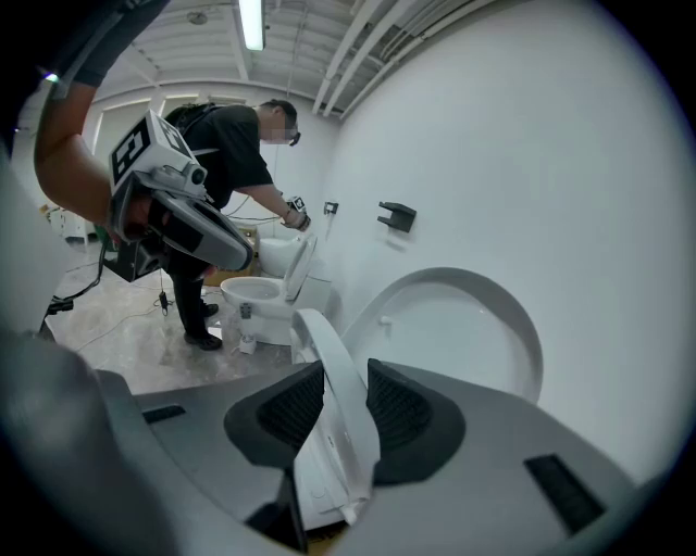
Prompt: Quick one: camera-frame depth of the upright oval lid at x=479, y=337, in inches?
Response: approx. 7.8 in

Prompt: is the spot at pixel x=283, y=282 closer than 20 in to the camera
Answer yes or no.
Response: no

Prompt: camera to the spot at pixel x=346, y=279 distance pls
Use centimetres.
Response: approx. 116.0 cm

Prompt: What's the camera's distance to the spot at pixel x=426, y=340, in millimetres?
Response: approx. 268 mm

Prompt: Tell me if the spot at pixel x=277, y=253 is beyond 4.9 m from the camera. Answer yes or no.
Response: no

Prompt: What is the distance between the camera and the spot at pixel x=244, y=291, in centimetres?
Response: approx. 101.8 cm

